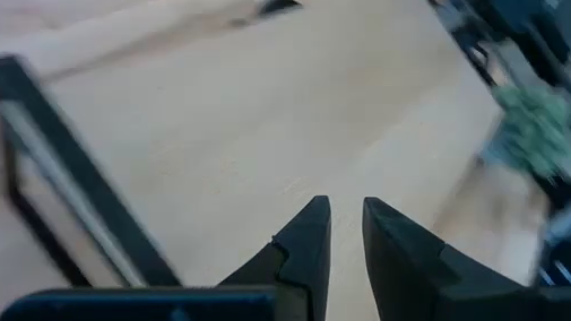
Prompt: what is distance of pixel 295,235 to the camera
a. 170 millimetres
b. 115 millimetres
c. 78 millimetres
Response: c.

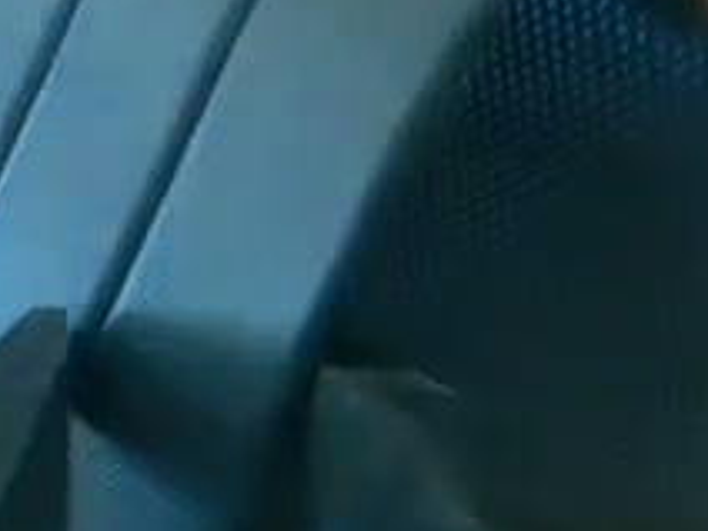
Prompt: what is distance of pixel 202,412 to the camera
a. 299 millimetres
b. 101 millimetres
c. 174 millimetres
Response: b.

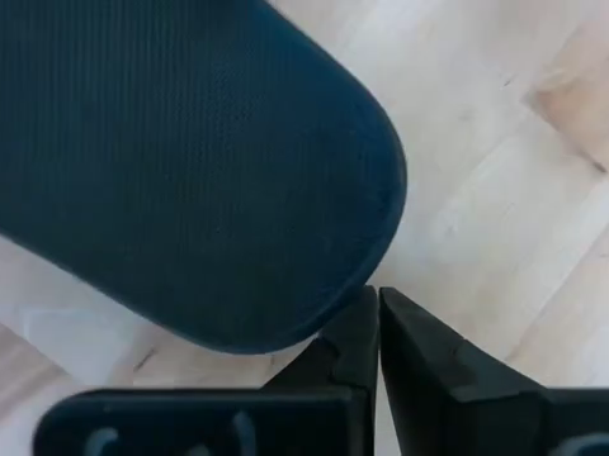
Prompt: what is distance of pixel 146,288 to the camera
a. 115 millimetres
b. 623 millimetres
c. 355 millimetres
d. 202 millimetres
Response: a.

